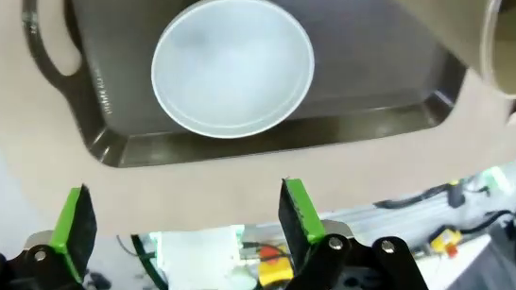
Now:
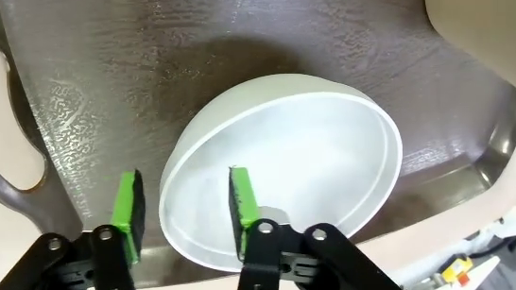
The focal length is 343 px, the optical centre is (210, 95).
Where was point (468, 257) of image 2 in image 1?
[458, 230]
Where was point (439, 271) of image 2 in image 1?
[429, 240]
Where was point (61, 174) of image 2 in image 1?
[92, 69]
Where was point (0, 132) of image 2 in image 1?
[53, 36]
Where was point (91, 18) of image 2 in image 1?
out of view
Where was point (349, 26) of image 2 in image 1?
out of view
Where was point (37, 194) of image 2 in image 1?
[73, 81]
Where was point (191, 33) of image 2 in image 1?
out of view
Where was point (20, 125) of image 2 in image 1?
[68, 30]
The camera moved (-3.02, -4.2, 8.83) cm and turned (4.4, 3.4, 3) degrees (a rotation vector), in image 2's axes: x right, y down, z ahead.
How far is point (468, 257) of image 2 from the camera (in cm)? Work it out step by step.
Match in image 1: (458, 230)
Lens distortion: too large to triangulate
Depth ~ 74.2 cm
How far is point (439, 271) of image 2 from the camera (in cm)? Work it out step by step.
Match in image 1: (429, 240)
Lens distortion: too large to triangulate
Depth ~ 76.3 cm
